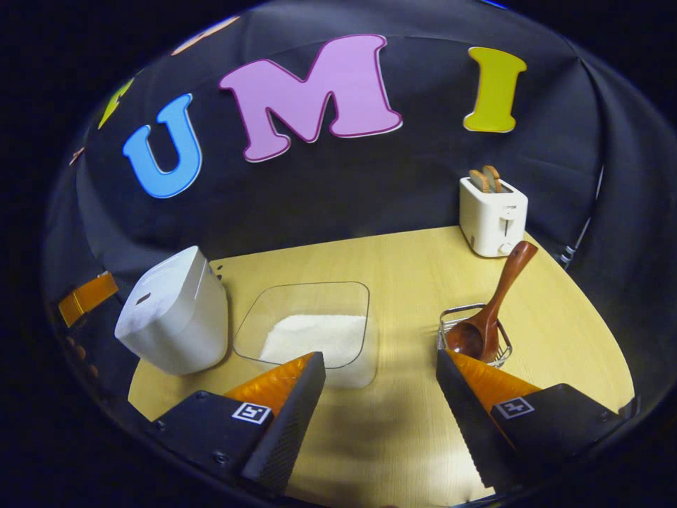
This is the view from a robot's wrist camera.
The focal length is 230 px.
Depth to the spot at (328, 358), please. Answer in a sentence. -> I'd say 0.328m.
i need the depth for the toaster @ (493, 214)
Tell me briefly. -> About 0.394m from the camera.
Which is closest to the camera between the spot at (209, 161) and the wooden spoon @ (491, 307)? Answer in a sentence. -> The wooden spoon @ (491, 307) is in front.
